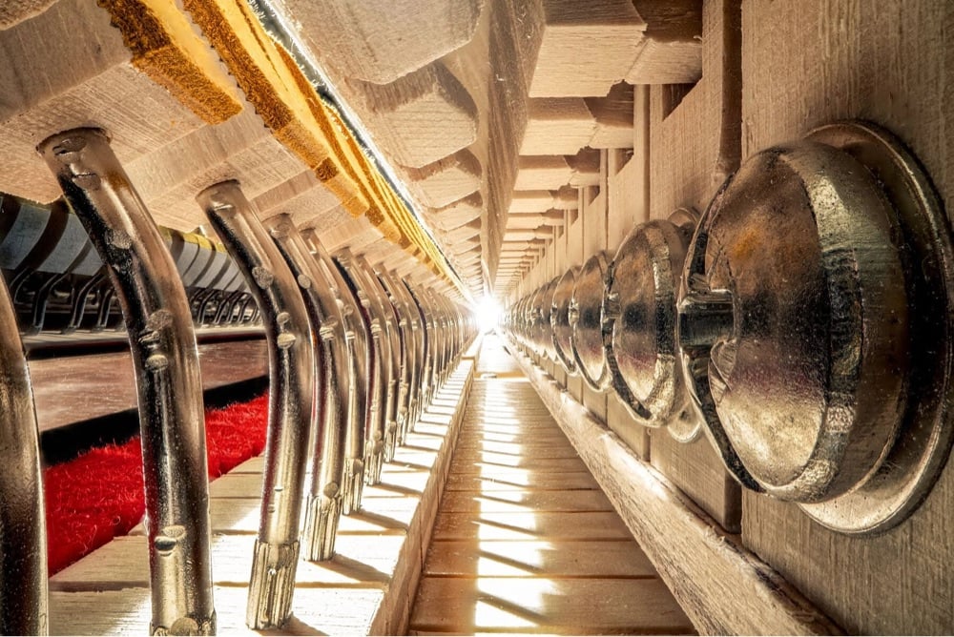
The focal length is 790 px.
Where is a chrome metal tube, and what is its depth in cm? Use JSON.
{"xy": [279, 399], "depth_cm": 5.2}
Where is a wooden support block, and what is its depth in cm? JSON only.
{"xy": [420, 114], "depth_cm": 6.0}
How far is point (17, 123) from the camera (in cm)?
3.5
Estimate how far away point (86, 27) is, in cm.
3.4
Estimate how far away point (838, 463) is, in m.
0.033
